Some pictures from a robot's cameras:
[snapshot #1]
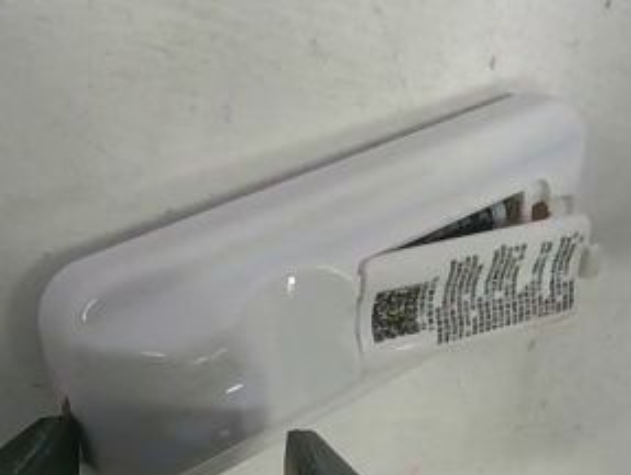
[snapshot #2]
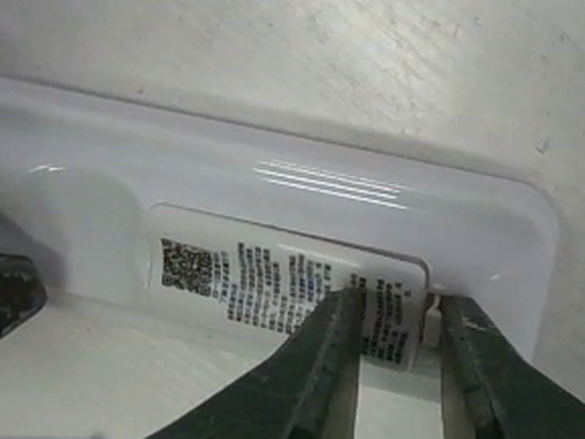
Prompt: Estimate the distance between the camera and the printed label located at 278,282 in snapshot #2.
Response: 6.1 in

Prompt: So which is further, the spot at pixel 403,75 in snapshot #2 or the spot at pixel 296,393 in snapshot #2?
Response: The spot at pixel 403,75 in snapshot #2

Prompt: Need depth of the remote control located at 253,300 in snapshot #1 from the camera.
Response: 5.7 in

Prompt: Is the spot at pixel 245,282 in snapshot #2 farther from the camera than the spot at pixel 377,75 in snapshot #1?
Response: No

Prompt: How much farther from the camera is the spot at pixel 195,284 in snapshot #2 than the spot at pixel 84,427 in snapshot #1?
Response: 1.0 in

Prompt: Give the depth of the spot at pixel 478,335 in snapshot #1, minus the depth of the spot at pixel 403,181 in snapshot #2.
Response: 1.1 in

